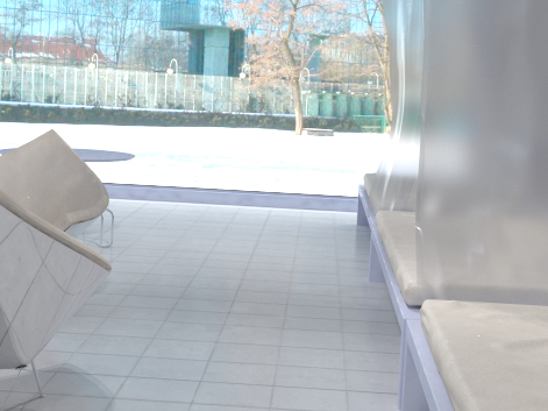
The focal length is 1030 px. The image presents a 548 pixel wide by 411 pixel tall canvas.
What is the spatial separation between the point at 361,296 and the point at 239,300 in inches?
25.4

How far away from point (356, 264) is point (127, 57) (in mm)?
4823

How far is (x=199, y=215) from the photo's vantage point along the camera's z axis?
7.76 meters

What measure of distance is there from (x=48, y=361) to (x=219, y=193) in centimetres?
485

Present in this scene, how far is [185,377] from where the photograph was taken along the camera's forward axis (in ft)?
11.8

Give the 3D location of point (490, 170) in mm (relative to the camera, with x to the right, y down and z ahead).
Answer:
(687, -112, 3277)

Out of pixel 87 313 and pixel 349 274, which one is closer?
pixel 87 313

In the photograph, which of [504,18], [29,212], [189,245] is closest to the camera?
[29,212]

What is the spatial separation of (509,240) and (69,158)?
227 centimetres

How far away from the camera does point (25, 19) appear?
1006 cm

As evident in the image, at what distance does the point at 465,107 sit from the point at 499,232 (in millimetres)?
410

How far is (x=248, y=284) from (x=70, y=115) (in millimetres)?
5382

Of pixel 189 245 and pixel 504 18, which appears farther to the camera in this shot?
pixel 189 245

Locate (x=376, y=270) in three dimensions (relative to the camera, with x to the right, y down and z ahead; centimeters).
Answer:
(54, 34, 550)

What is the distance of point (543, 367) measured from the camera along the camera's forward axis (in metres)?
2.46

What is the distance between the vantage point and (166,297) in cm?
488

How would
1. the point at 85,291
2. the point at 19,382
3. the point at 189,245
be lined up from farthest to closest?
the point at 189,245, the point at 19,382, the point at 85,291

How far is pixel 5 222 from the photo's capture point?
253cm

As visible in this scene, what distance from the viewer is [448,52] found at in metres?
3.23

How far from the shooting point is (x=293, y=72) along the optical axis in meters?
10.0

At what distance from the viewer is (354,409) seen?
11.0 ft

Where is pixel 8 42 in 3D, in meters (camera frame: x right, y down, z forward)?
(-2.62, -1.61, 10.10)

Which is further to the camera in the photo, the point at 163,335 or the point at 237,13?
the point at 237,13
